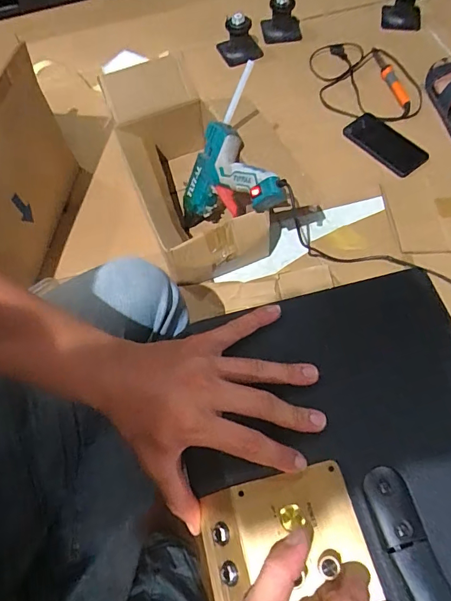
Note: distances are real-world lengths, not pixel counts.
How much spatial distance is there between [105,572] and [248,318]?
32.9 cm

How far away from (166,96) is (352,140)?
1.307 feet

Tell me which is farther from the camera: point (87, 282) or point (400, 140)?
point (400, 140)

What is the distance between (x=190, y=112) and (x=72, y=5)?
77.0cm

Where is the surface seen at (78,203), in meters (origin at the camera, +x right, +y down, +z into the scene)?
(-0.297, -0.195, 0.864)

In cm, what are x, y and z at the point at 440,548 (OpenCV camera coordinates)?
(14.1, 16.3, 28.3)

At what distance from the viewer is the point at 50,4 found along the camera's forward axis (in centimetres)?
128.0

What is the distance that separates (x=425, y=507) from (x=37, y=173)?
0.719 meters

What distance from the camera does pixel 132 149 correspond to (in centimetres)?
81.1

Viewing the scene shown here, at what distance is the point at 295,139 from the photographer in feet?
3.109

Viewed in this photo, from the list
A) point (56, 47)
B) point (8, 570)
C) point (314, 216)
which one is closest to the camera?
point (8, 570)

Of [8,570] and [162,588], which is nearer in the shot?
[8,570]

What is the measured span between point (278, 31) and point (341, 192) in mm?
531

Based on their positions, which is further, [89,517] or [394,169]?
[394,169]

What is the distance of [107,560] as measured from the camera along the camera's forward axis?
0.466m

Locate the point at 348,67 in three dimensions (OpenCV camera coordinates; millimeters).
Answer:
(295, -557, 1019)

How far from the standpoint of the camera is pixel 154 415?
1.028 feet

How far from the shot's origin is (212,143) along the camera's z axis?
2.394ft

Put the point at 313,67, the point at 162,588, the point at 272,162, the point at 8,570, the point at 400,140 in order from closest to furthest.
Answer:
the point at 8,570, the point at 162,588, the point at 272,162, the point at 400,140, the point at 313,67

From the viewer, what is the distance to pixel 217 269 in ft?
2.488

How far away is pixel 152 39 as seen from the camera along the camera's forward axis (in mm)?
1216

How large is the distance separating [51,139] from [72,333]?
52.1 centimetres

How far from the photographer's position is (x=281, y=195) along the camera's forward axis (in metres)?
0.648
